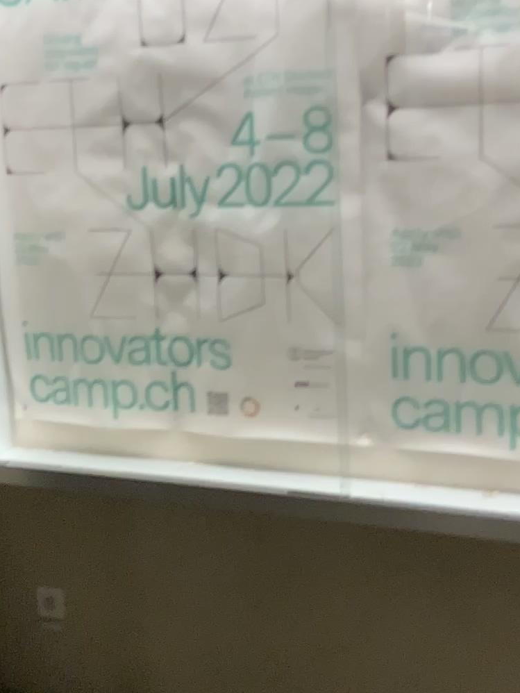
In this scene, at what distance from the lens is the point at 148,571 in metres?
2.68

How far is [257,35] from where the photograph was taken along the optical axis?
88.6 inches

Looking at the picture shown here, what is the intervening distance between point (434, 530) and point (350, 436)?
260 millimetres

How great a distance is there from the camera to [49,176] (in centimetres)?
251

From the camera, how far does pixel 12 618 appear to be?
2.88m

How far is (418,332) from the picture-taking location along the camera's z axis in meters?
2.25

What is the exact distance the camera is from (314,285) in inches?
91.2

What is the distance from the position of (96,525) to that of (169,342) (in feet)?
1.80

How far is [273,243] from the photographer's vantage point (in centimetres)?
233

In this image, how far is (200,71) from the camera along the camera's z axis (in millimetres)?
2312

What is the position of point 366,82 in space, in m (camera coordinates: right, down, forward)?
(0.21, -0.53, 2.18)

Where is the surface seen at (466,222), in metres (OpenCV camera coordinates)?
(0.41, -0.24, 2.17)

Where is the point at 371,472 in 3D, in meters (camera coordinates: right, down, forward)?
(0.24, 0.27, 2.36)

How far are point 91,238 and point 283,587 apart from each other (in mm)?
920

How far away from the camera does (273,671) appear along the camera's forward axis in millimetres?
2596
